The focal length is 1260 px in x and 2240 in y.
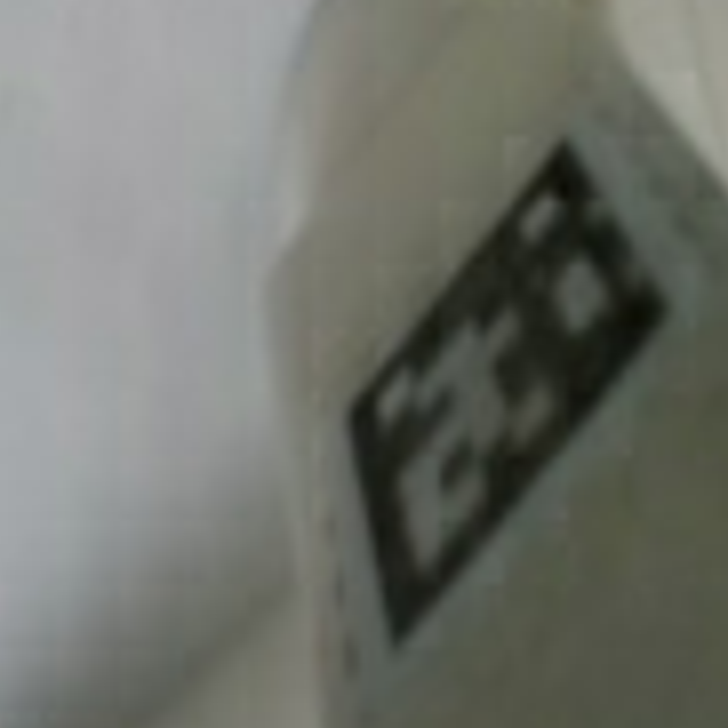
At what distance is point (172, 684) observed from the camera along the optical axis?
0.155 m

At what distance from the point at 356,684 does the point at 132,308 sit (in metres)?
0.067

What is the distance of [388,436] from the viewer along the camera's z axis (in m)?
0.095

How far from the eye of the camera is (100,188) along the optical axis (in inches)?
5.57

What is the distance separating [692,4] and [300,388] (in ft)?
0.146

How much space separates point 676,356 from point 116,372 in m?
0.083

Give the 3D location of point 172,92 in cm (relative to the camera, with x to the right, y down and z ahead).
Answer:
(-2.1, -1.7, 14.0)

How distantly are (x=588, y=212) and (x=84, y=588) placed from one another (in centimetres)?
8.0

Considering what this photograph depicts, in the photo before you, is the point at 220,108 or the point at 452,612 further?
the point at 220,108

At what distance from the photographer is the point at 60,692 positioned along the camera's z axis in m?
0.153

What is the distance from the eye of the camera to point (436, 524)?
0.086 metres

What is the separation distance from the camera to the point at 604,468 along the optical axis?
0.077 metres

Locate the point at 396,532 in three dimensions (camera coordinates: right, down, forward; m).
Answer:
(0.002, 0.007, 0.089)

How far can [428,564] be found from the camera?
85 millimetres

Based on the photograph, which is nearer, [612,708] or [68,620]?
[612,708]

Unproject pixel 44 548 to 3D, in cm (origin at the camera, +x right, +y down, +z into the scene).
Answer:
(-3.6, 1.2, 14.9)

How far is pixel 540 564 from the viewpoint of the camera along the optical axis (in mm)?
77

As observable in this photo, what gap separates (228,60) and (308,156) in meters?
0.011

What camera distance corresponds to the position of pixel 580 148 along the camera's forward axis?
9.6 centimetres

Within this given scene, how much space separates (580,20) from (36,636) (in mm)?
80

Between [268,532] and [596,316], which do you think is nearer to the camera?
[596,316]
